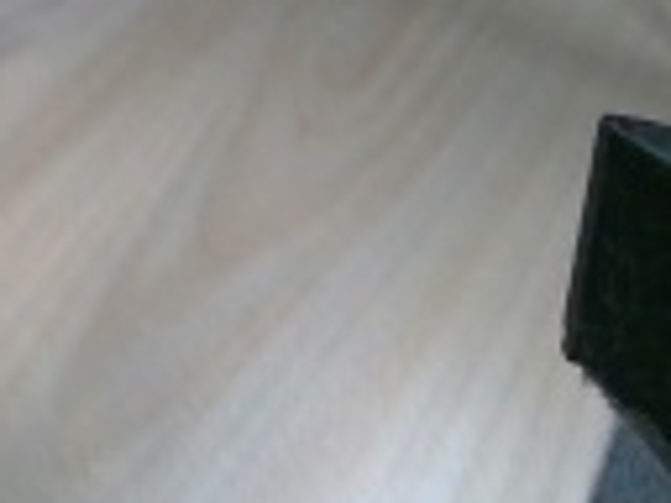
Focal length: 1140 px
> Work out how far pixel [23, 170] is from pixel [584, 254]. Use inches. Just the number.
3.6
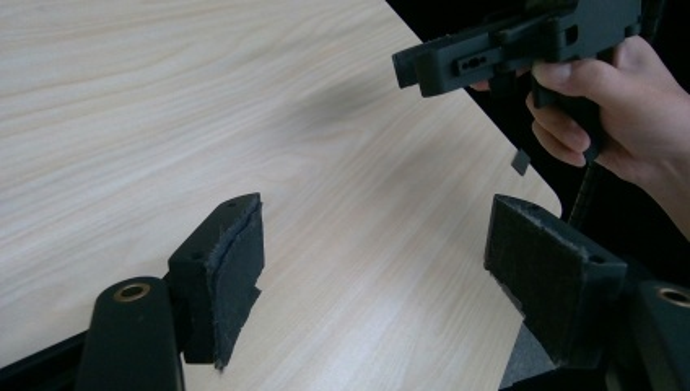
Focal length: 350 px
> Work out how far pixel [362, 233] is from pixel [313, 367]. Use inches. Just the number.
4.2
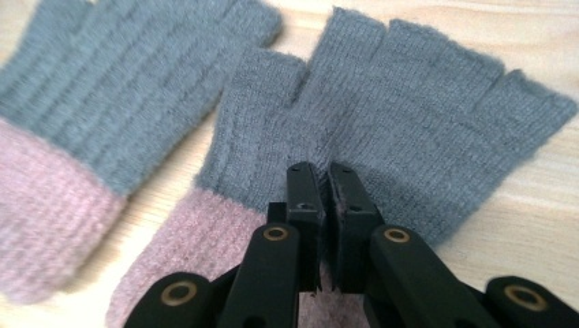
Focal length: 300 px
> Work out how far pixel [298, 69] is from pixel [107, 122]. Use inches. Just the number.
2.8
